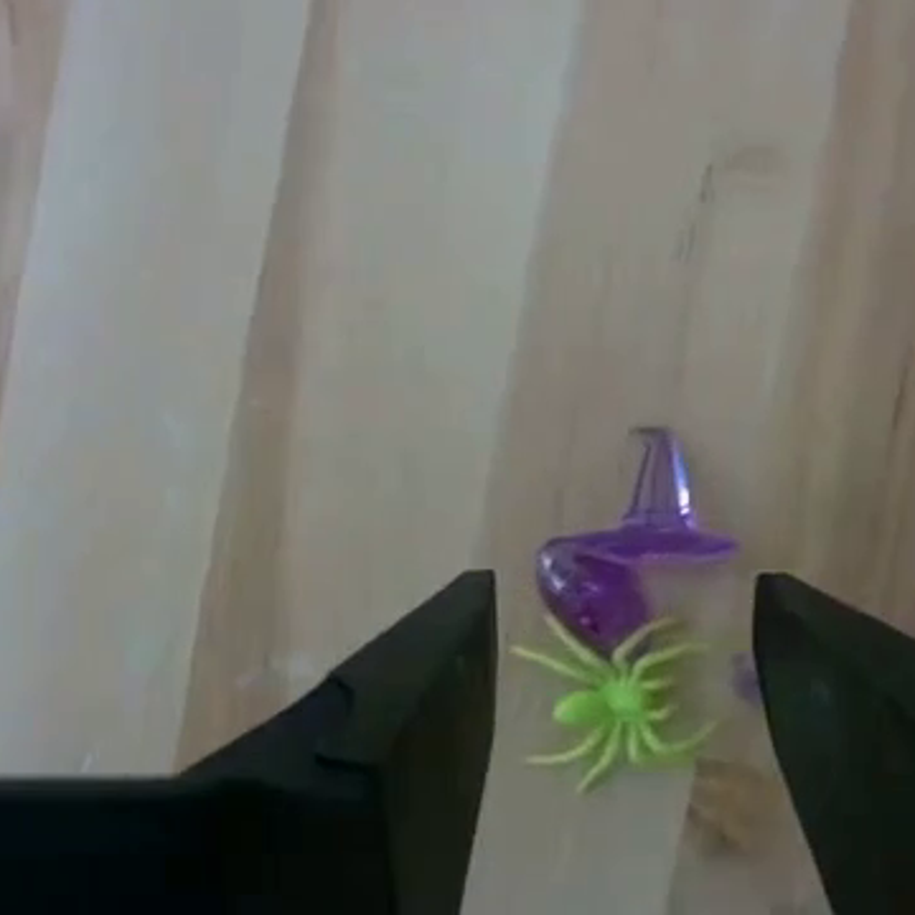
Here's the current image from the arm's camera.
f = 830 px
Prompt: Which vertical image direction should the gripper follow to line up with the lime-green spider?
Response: Down

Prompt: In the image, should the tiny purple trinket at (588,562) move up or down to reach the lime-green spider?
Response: Down

